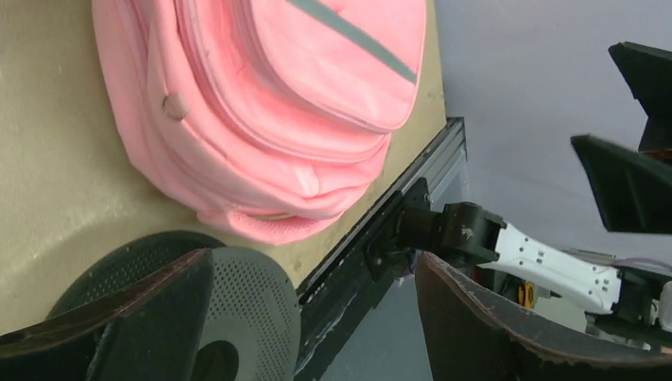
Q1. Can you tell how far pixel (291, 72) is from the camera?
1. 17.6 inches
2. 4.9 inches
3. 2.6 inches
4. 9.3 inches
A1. 4

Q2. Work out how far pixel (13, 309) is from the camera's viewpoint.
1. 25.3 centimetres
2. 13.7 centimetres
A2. 1

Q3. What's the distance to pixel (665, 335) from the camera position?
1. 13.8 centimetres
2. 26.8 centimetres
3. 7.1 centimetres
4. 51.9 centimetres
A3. 4

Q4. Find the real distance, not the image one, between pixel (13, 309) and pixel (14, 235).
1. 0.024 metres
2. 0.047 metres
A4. 2

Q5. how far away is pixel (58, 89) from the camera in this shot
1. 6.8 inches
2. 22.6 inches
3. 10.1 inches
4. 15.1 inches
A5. 3

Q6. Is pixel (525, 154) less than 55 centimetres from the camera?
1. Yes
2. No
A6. 2

